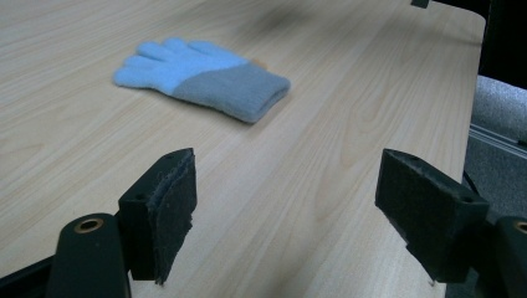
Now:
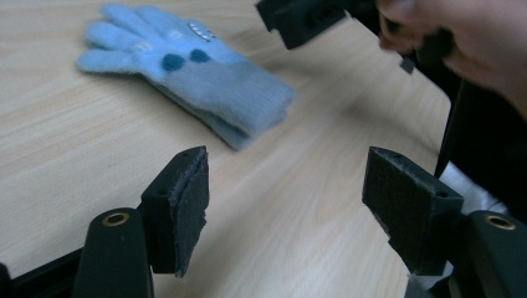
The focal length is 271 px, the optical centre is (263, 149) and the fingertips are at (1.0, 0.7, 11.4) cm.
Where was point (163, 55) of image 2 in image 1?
[178, 69]
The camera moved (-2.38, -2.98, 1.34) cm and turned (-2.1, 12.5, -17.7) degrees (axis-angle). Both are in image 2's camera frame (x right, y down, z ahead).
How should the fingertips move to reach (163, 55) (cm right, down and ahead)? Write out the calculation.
Same point in image 1: (178, 69)
Lens distortion: small
Without the rotation = (178, 69) rotated by (2.1, -12.5, 17.7) degrees = (141, 16)
Shift in y = 16 - 55 = -39 px
Pixels from centre = 16 - 149 = -133 px
Depth = (focal length · move down - pixels from centre · move ahead) / shift = (271 · (-2.98) - (-133) · 1.34) / (-39) = (-807.58 - (-178.22)) / (-39) = -629.36 / (-39) = 16.1 cm
Right of the camera = (x - centre x) · depth / focal length = (163 - 263) · 16.1 / 271 = -5.9 cm
Down from the camera = (y - centre y) · depth / focal length = (55 - 149) · 16.1 / 271 = -5.6 cm
From the fingertips = (right, down, depth) - fingertips = (-5.9, -5.6, 16.1) - (1.0, 0.7, 11.4) = (-6.9, -6.3, 4.7) cm
Between the fingers? no
